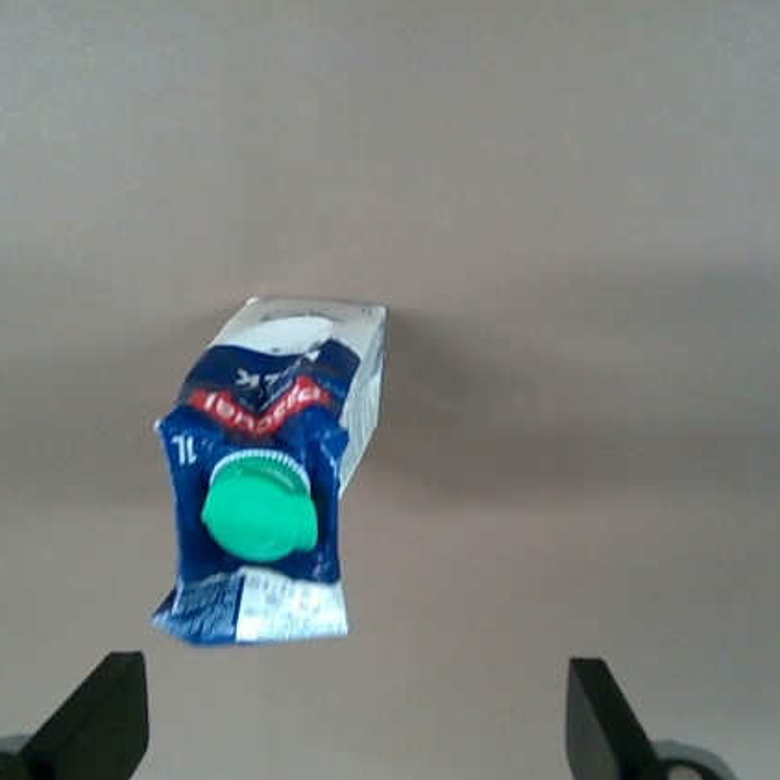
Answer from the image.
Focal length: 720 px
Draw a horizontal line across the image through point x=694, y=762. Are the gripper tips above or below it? Above.
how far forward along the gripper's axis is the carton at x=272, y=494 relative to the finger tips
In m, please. Approx. 0.05 m.
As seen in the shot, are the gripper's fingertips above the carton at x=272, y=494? No.
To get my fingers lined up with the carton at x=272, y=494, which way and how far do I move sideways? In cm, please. Left 3 cm.
